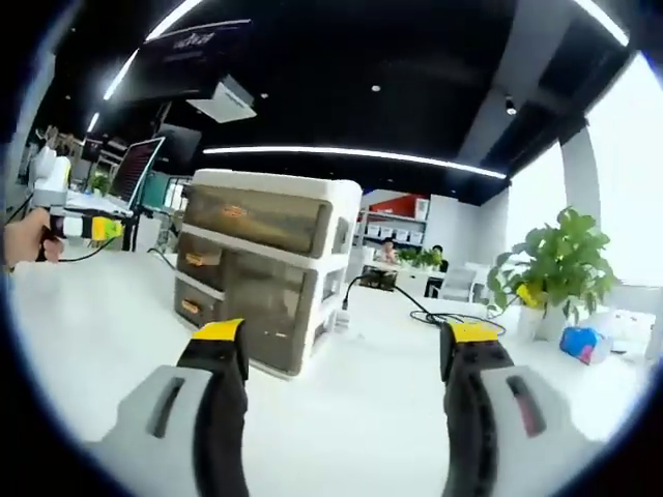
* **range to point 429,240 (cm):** 486
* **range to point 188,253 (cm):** 25
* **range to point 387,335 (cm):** 40
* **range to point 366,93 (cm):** 247
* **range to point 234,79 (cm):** 236
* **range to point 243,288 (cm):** 23
